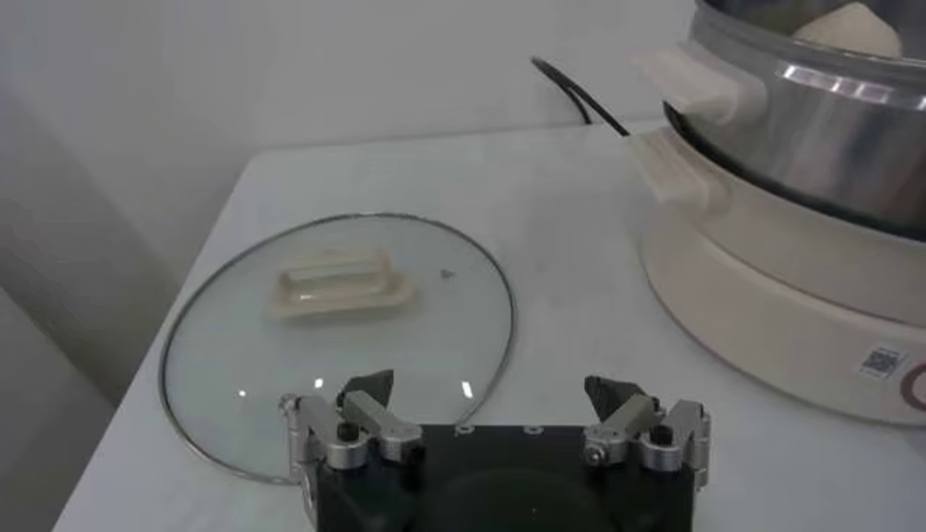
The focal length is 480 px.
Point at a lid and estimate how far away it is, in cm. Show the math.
Pixel: (249, 353)
Edge pixels: (162, 400), (506, 280)
Size in the image = sqrt((506 - 162)**2 + (400 - 280)**2) = 364 px
Real size ~ 28.5 cm
Distance = focal length * real size / size in the image = 480 * 28.5 / 364 = 37.6 cm
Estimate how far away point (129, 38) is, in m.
0.530
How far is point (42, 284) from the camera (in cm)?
71.7
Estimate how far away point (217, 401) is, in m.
0.340
